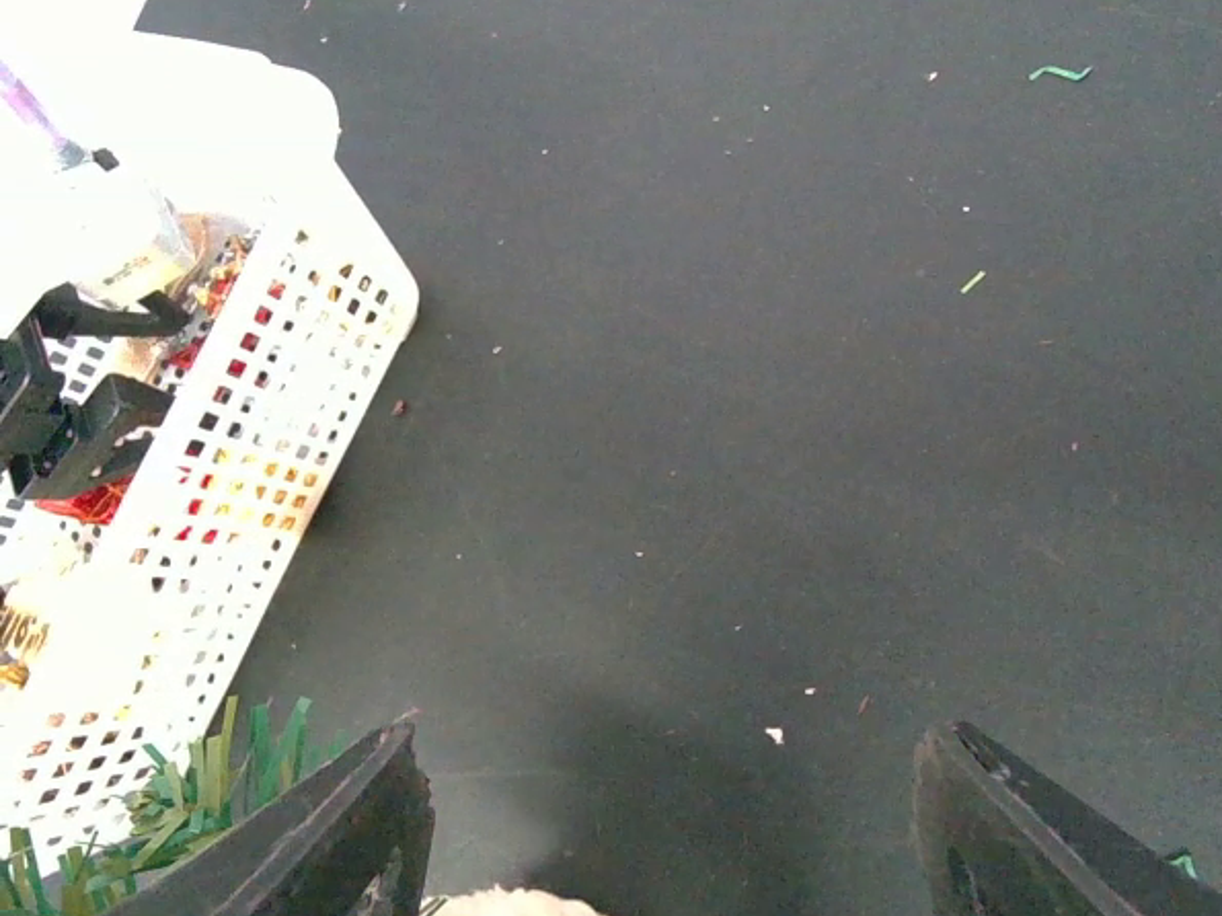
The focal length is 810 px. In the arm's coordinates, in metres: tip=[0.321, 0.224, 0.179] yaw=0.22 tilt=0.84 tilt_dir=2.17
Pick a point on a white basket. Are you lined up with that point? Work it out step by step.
White basket: pixel (153, 604)
Where the gripper would land, going straight down: (885, 750)
Error right in the picture ≈ -0.242 m
Error up in the picture ≈ 0.050 m
Picture right, in the arm's axes = (cos(yaw), sin(yaw)) = (cos(0.22), sin(0.22)) = (0.976, 0.218)
Picture up, in the arm's axes = (-sin(yaw), cos(yaw)) = (-0.218, 0.976)
Move = error right × picture right + error up × picture up = -0.242 × (0.976, 0.218) + 0.050 × (-0.218, 0.976) = (-0.247, -0.004) m
New position = tip + move = (0.321, 0.224) + (-0.247, -0.004) = (0.074, 0.220) m
Length of the move = √((-0.247)² + (-0.004)²) = 0.247 m
Lined up (within 0.02 m)? 0.247 ≥ 0.02, so no
